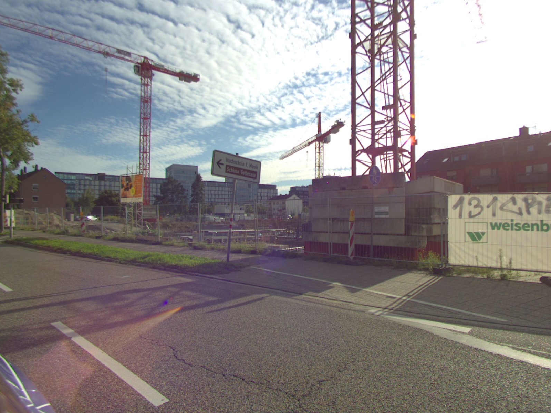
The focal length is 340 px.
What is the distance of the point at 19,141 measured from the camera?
92.8ft

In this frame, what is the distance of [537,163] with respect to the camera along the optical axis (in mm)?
45637

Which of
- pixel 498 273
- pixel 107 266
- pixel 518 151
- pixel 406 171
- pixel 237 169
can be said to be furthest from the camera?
pixel 518 151

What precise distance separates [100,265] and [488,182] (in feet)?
172

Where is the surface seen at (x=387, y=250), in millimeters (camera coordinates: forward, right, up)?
(14038, 4664, -1775)

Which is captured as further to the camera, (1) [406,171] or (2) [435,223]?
(1) [406,171]

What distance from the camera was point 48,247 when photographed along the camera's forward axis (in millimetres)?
17148

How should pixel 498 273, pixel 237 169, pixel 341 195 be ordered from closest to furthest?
1. pixel 498 273
2. pixel 237 169
3. pixel 341 195

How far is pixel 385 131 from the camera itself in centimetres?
1357

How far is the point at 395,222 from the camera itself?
11424 mm

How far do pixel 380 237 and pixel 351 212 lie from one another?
1470mm

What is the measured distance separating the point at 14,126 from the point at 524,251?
1514 inches

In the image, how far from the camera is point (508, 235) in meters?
7.91

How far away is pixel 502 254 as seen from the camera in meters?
8.00

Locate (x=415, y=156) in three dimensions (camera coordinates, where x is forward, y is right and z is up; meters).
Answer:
(14.58, 6.04, 2.09)

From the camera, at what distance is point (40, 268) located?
411 inches

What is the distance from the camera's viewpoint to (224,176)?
9891mm

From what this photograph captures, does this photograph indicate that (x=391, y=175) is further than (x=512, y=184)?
No

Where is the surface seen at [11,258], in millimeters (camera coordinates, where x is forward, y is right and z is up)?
(13463, -10037, -1915)

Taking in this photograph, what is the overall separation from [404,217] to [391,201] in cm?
70

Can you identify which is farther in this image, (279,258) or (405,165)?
(405,165)

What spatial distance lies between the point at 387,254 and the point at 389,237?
2.62 meters

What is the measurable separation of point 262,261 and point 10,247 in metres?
16.1
